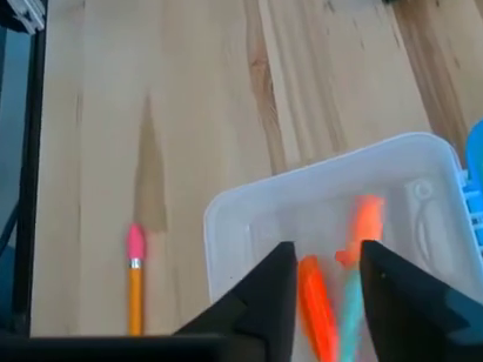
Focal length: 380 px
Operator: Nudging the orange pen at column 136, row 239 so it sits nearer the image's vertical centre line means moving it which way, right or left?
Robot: right
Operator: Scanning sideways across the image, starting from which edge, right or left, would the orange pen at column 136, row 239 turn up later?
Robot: right
